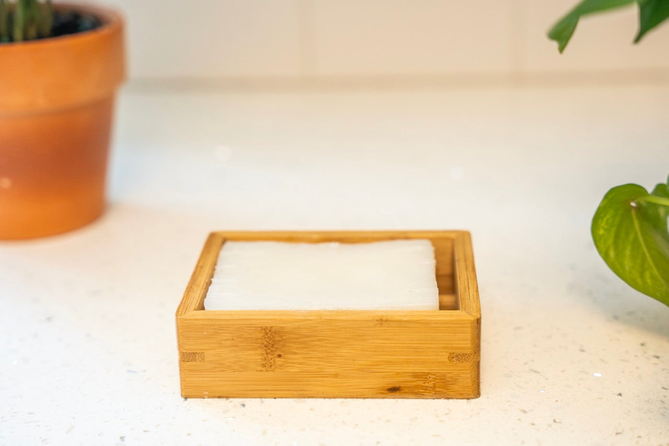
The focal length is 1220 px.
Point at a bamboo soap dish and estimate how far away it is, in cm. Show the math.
Location: (336, 335)
Endpoints: (179, 346), (478, 327)
Apparent span = √((478 − 179)² + (346 − 327)²) = 300 px
Physical span ≈ 13.0 cm
Depth = focal length × physical span / apparent span = 1220 × 13.0 / 300 = 52.9 cm
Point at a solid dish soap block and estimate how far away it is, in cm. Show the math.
Location: (324, 276)
Endpoints: (212, 278), (435, 274)
Apparent span = √((435 − 212)² + (278 − 274)²) = 223 px
Physical span ≈ 10.0 cm
Depth = focal length × physical span / apparent span = 1220 × 10.0 / 223 = 54.7 cm
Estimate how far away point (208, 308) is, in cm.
53.0
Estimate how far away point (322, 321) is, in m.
0.52
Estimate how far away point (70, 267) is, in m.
0.68
